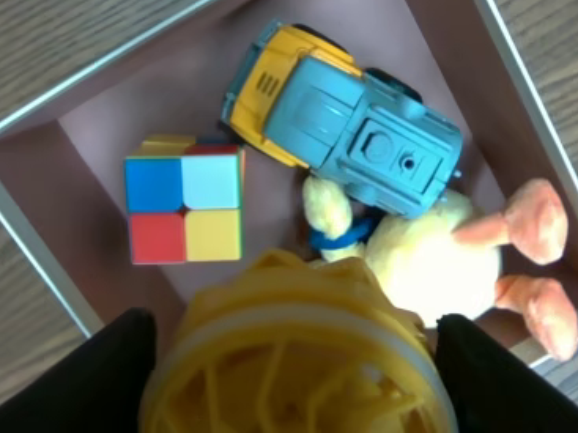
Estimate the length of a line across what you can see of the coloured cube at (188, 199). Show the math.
True size ≈ 5.0 cm
Opposite edges: (126, 199), (241, 199)
Size in pixels = 241 - 126 = 115 px
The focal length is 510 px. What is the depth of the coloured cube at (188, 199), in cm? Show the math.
Depth = focal length · true size / size in pixels = 510 · 5.0 / 115 = 22.2 cm
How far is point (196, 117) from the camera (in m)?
0.269
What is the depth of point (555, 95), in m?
0.282
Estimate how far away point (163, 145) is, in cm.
24.6
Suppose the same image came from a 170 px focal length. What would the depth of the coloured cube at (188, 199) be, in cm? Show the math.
Depth = focal length · true size / size in pixels = 170 · 5.0 / 115 = 7.4 cm
